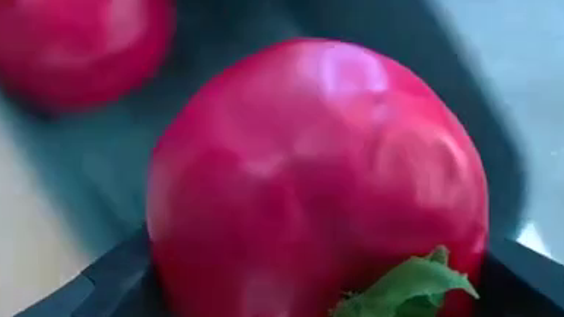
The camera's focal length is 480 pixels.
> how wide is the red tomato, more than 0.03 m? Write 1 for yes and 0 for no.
1
